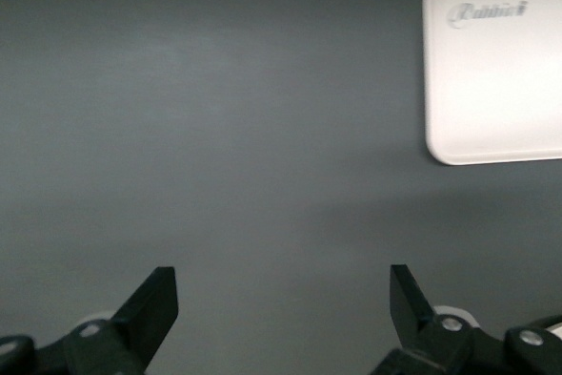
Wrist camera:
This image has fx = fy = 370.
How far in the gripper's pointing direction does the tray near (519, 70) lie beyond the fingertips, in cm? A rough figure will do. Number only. 28
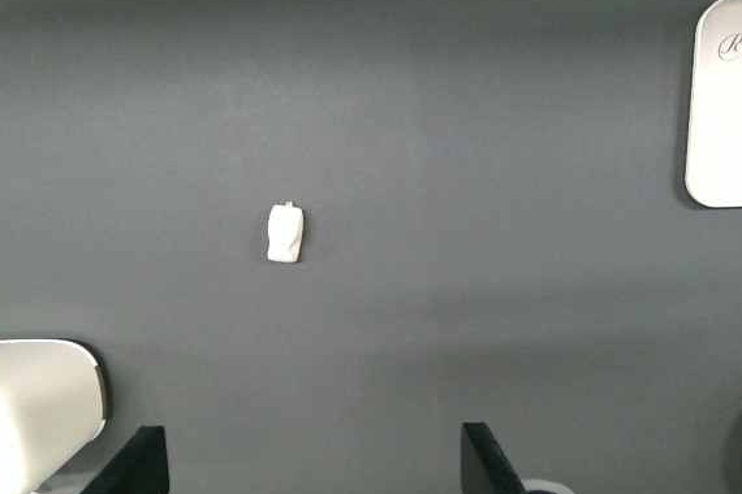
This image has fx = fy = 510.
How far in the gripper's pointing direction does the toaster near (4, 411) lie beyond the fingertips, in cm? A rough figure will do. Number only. 28
